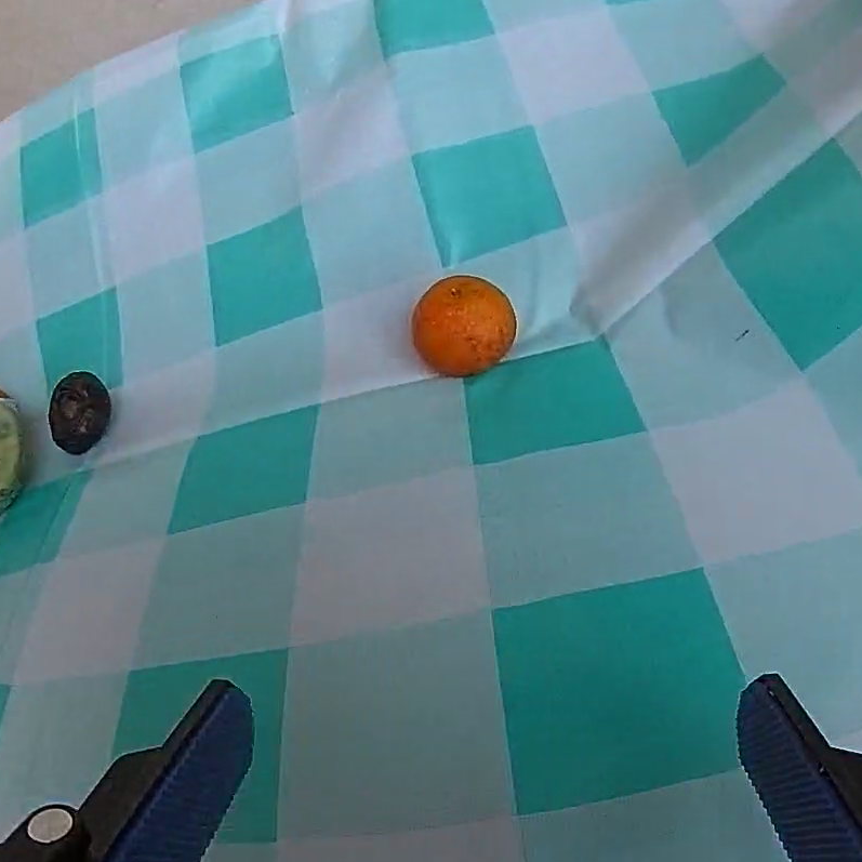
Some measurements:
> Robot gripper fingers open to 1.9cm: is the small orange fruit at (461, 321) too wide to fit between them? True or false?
True.
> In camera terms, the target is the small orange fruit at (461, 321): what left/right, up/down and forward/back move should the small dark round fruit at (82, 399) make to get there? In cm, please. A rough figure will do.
right: 18; up: 2; back: 3
